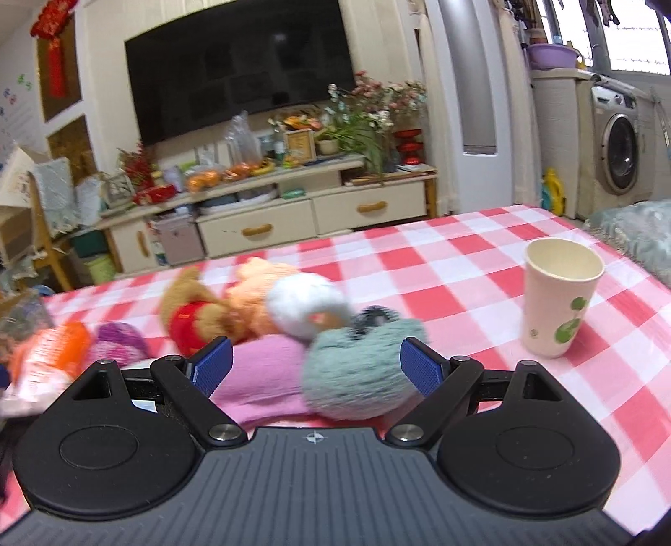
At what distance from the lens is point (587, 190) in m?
1.131

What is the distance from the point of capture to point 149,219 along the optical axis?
1282 millimetres

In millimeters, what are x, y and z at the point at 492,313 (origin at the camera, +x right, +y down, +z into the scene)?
(158, 39, 263)

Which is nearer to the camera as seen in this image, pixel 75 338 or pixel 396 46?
pixel 75 338

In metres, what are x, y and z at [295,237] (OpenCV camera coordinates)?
(-0.114, -0.145, 1.350)

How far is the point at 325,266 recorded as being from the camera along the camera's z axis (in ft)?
1.328

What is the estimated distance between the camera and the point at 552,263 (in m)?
0.208

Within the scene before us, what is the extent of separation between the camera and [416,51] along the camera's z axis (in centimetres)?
122.8

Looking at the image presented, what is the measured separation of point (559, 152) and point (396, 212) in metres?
0.985

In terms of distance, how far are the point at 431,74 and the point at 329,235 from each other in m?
0.844

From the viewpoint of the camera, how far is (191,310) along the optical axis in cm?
25.6

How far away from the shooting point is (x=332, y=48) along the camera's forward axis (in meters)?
1.203

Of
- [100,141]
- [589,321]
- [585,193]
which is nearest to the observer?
[589,321]

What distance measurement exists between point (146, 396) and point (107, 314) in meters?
0.418

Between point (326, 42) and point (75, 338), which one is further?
point (326, 42)

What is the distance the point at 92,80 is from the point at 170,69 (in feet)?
1.825

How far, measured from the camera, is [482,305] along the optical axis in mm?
277
